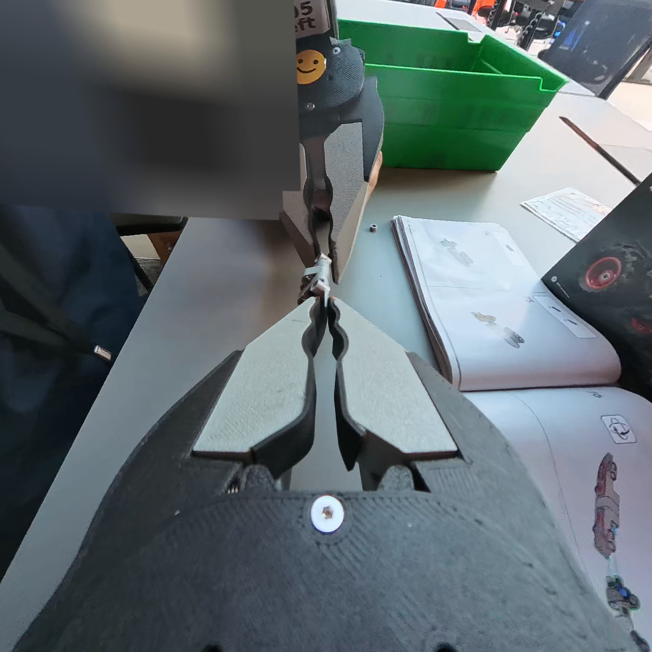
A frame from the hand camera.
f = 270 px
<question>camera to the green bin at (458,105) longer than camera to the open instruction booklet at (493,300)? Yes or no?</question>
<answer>yes</answer>
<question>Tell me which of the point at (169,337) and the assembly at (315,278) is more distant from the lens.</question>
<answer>the point at (169,337)</answer>
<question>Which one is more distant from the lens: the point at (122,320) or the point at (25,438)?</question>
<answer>the point at (122,320)</answer>
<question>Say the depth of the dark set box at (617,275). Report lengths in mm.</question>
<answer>200 mm</answer>
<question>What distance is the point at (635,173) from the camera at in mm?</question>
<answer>420 mm</answer>
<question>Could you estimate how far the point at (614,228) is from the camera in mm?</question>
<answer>200 mm</answer>
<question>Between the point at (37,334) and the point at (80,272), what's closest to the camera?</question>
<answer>the point at (37,334)</answer>
